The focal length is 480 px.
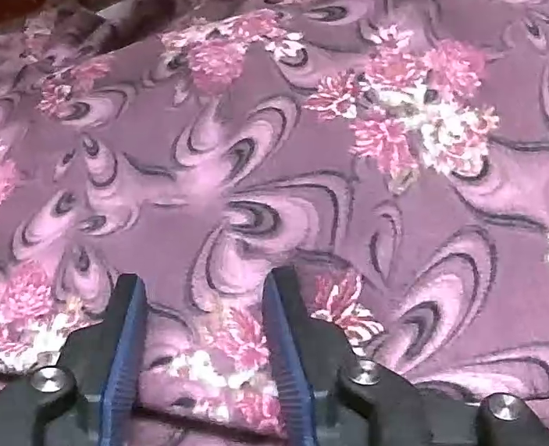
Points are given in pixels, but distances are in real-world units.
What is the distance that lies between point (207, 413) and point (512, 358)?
0.221 feet

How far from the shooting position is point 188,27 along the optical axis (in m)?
0.188

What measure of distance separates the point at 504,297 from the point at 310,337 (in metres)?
0.044

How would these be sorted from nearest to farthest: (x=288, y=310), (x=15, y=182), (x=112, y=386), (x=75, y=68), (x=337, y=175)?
(x=112, y=386), (x=288, y=310), (x=337, y=175), (x=15, y=182), (x=75, y=68)

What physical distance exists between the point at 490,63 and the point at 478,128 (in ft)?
0.078

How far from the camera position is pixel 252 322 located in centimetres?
11.4

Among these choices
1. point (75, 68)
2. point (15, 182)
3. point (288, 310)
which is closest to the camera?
point (288, 310)

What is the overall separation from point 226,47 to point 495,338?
0.133 meters

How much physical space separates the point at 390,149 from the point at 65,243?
0.329 feet

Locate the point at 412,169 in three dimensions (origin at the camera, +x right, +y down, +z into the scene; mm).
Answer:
(36, -13, 122)

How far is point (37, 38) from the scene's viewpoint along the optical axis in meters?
0.226

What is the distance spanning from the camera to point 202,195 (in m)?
0.137

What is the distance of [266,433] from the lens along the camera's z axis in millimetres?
101

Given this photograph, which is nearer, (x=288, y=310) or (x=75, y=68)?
(x=288, y=310)

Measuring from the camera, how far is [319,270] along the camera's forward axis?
4.62 inches

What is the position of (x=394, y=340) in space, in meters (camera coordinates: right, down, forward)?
(0.027, 0.026, 0.103)

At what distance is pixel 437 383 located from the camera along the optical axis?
94 mm

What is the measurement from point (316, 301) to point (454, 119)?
62mm

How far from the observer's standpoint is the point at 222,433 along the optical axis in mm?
103

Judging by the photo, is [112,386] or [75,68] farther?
[75,68]

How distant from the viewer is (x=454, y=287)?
103 millimetres

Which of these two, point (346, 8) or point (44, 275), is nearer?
point (44, 275)

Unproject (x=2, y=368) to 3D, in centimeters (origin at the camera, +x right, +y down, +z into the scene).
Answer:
(-7.6, 4.5, 11.9)
